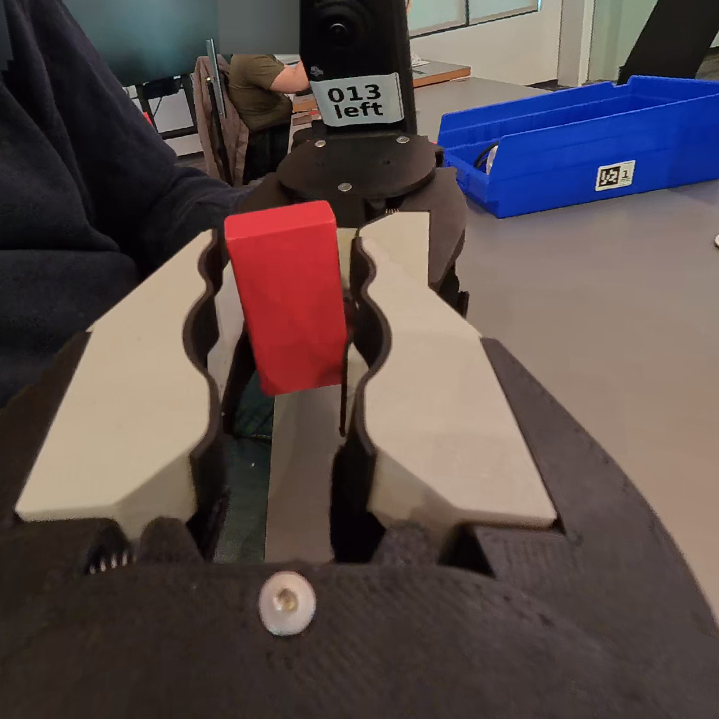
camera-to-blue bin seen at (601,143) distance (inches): 21
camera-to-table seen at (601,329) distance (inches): 15
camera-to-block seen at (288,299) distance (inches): 5
